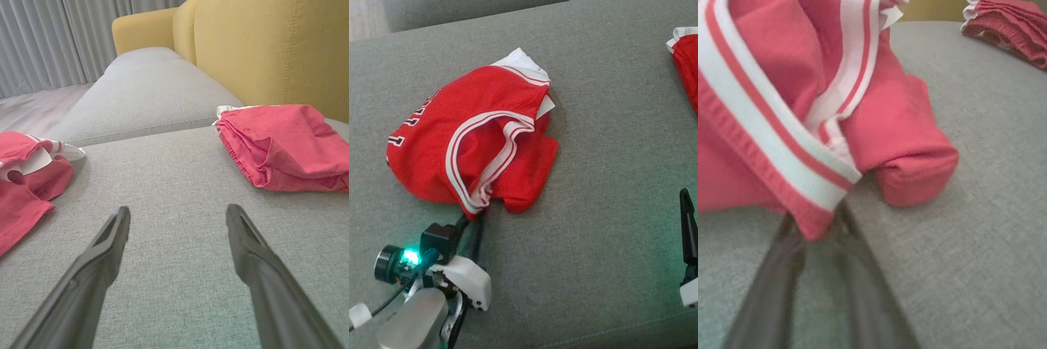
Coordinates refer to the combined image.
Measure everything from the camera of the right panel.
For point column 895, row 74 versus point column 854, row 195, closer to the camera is point column 854, row 195.
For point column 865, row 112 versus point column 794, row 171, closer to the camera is point column 794, row 171.
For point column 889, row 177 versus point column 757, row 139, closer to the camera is point column 757, row 139.
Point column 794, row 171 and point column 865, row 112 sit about 2.5 inches from each other.
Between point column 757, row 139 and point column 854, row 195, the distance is 2.4 inches.
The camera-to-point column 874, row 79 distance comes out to 5.4 inches.
